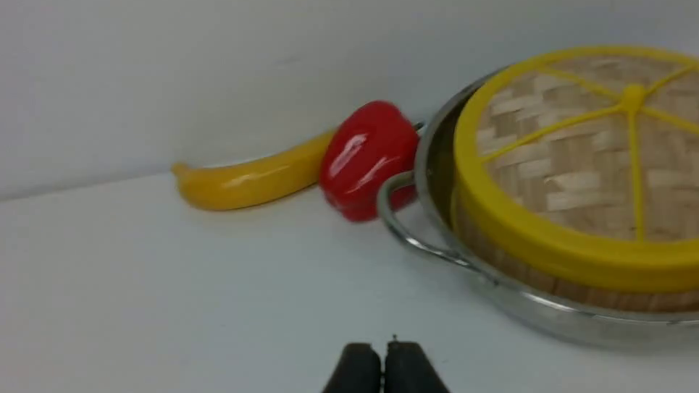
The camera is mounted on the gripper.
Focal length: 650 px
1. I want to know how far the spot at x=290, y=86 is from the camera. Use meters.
0.560 meters
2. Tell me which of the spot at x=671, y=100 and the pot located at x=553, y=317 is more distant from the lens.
The spot at x=671, y=100
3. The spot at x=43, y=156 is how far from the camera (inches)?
22.2 inches
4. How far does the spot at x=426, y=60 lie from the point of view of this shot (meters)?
0.568 meters
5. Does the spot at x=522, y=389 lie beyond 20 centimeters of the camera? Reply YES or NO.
YES
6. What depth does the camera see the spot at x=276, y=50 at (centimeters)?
53.7 centimeters
